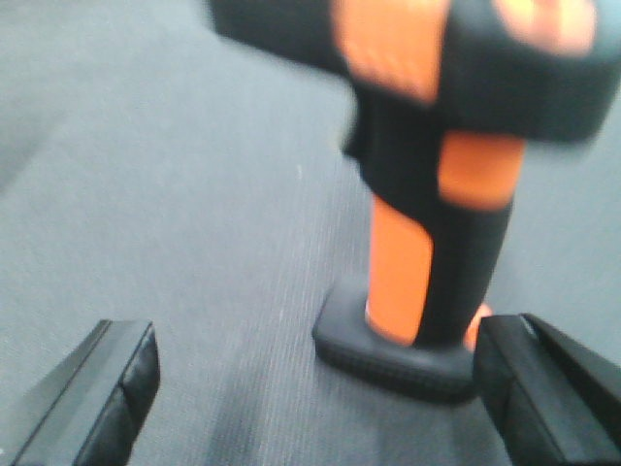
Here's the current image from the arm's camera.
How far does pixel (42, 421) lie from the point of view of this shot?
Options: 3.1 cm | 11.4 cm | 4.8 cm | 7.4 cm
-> 7.4 cm
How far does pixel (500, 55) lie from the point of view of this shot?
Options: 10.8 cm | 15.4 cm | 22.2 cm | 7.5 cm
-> 7.5 cm
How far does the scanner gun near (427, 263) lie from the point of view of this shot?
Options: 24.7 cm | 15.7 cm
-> 15.7 cm
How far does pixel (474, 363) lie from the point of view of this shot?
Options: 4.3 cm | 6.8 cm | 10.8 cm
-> 10.8 cm
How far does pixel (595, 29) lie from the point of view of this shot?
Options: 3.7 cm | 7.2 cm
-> 7.2 cm
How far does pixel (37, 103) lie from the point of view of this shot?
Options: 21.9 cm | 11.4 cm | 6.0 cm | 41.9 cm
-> 41.9 cm
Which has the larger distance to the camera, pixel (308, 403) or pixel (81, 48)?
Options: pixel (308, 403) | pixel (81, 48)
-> pixel (81, 48)
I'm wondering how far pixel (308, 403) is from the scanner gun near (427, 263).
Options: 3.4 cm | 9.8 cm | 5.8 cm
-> 9.8 cm
